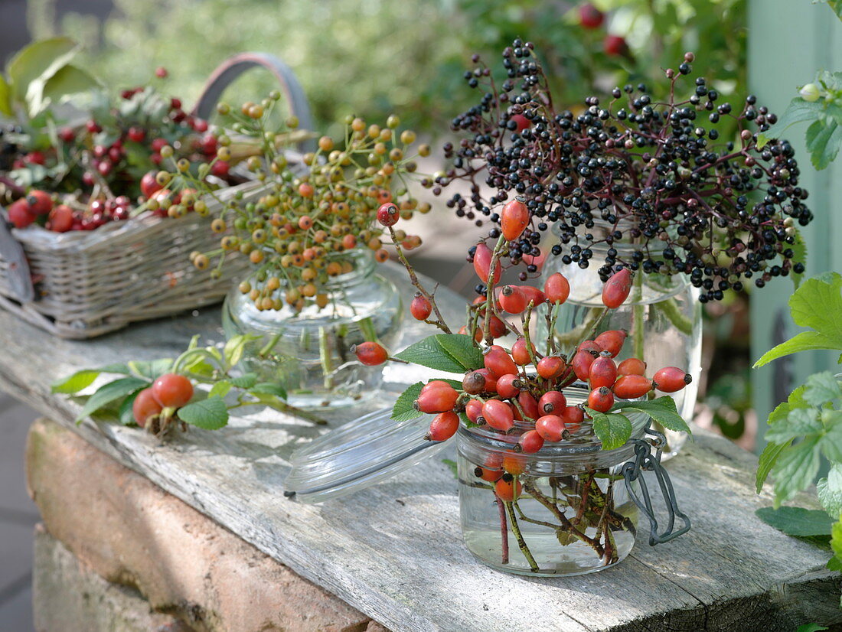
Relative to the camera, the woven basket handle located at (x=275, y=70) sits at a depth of one hundred seventeen centimetres.
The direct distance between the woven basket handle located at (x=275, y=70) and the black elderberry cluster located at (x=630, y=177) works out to forty-two centimetres.
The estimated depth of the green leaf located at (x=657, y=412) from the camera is seventy-six centimetres.
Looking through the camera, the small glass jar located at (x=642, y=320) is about eighty-eight centimetres away.
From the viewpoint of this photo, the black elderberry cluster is eighty-four centimetres away.
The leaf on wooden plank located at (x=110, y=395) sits ninety-seven centimetres from the camera.
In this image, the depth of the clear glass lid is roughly eighty-five centimetres.
